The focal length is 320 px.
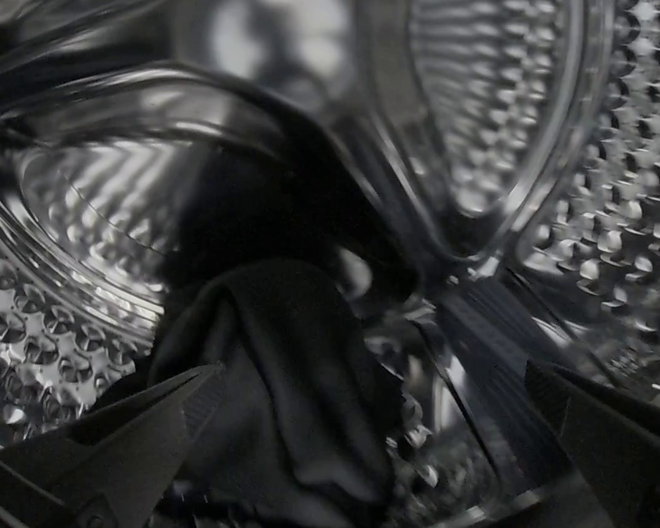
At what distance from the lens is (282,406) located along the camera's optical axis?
124mm

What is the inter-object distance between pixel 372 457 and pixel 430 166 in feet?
0.573

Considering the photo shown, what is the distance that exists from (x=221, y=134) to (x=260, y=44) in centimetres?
5.4

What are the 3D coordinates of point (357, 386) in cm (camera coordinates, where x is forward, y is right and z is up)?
(15.1, 1.2, -5.9)

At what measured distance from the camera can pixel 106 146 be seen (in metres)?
0.167

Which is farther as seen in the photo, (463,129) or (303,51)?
(463,129)

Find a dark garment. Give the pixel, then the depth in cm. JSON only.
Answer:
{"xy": [289, 407], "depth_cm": 12.5}

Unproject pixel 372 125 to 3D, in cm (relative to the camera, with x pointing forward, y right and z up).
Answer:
(17.1, 2.4, 8.0)

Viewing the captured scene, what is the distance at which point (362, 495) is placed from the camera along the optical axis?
131mm

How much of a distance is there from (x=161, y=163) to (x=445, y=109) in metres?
0.180

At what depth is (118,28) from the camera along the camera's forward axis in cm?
12.5

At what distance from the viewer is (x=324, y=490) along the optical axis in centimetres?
12.5

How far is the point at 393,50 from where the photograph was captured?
14.4 cm

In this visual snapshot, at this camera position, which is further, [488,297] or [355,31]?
[488,297]

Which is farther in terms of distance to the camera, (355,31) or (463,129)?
(463,129)

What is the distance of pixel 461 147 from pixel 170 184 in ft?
0.632

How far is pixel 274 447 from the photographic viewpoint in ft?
0.400

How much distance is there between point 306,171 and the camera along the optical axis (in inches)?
7.29
